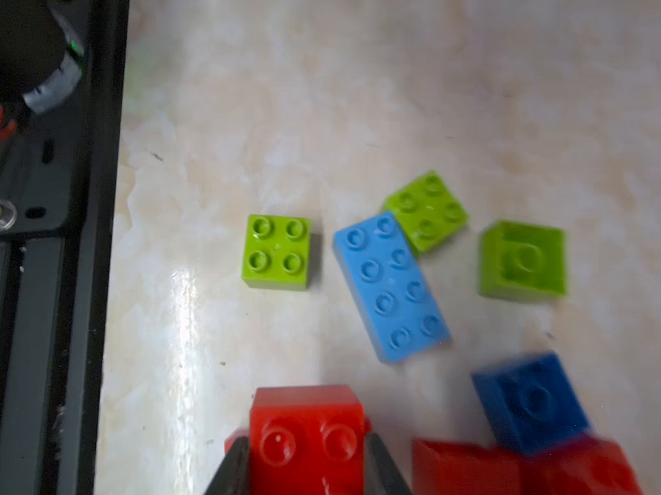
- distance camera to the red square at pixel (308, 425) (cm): 8.7
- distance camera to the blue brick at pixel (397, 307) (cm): 14.7
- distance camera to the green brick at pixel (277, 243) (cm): 15.5
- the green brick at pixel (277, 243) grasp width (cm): 3.1
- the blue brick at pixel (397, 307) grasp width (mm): 33
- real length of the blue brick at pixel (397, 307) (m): 0.062
